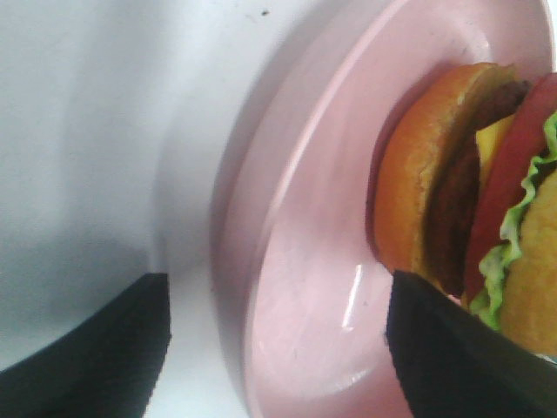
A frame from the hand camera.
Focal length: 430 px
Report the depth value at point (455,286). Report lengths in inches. Roughly 6in
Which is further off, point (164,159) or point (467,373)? Point (164,159)
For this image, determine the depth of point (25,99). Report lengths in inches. Roughly 3in
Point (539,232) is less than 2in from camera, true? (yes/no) No
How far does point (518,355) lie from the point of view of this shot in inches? Roughly 3in
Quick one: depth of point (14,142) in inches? Roughly 3in
